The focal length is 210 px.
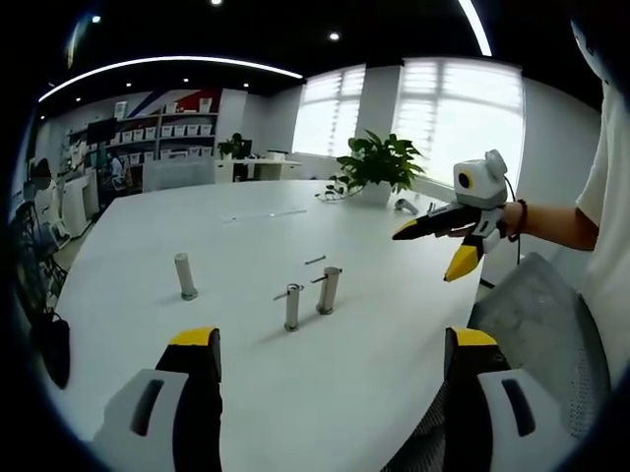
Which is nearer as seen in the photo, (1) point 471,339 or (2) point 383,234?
(1) point 471,339

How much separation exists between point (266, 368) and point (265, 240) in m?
0.314

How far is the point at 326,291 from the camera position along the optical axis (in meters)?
0.259

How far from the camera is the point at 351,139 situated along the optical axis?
3.047 ft

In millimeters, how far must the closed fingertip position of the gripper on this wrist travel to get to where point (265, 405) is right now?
114

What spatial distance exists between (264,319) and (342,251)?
0.258 meters

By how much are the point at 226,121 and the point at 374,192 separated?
5.071 meters

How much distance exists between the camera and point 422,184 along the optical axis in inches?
90.81

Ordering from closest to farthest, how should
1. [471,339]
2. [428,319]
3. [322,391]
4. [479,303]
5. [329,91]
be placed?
[471,339] → [322,391] → [428,319] → [479,303] → [329,91]

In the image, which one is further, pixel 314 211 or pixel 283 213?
pixel 314 211

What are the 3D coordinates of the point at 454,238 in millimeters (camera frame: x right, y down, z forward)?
(491, -6, 716)

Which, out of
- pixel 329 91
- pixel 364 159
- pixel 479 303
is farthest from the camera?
pixel 329 91

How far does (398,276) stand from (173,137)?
535.8cm

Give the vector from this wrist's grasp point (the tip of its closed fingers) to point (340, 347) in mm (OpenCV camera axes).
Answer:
(9, 68, 105)

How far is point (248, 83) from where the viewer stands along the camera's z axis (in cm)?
397.0

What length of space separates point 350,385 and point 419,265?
352mm

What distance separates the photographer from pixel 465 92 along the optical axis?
162.6 cm

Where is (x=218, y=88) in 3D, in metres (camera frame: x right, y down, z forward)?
(-2.843, -3.844, 3.666)

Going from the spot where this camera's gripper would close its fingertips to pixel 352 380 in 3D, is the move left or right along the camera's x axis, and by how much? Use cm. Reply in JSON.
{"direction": "right", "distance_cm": 2.1}

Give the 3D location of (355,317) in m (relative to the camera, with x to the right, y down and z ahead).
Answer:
(0.036, 0.107, 0.274)

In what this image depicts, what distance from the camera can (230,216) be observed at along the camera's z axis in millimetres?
555

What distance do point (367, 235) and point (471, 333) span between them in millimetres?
509

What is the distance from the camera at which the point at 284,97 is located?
408.0 centimetres

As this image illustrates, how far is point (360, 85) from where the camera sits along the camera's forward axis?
2.689 metres

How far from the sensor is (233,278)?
30.5 cm

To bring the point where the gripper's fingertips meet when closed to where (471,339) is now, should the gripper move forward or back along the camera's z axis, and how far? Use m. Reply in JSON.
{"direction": "back", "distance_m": 0.041}

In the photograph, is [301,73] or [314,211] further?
[301,73]
